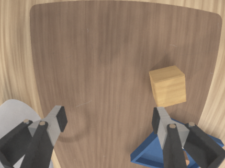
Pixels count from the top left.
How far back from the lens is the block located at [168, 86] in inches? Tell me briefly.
About 5.1 in.

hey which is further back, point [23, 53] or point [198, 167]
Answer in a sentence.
It's point [198, 167].

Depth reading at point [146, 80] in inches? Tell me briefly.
Close to 6.3 in.

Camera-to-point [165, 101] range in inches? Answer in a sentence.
It's roughly 5.3 in from the lens.

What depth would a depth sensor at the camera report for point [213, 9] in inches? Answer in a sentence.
It's about 4.7 in away.

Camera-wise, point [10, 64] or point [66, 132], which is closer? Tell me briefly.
Going with point [10, 64].

